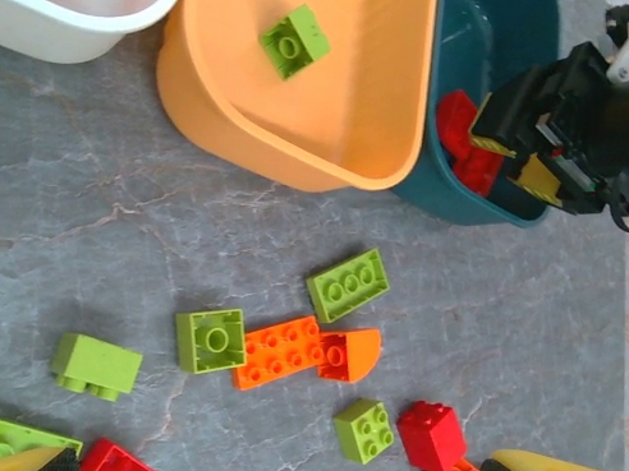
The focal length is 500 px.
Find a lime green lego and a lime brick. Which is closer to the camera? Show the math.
Lime green lego: at (90, 365), depth ~ 22.2 cm
Lime brick: at (362, 425), depth ~ 32.8 cm
Depths: 22.2 < 32.8
Answer: lime green lego
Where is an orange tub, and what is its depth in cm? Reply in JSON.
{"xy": [339, 125], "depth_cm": 35.3}
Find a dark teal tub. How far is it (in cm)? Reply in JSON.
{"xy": [499, 24], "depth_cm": 46.7}
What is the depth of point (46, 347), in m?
0.241
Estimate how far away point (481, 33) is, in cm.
47.3
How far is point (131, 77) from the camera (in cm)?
27.3
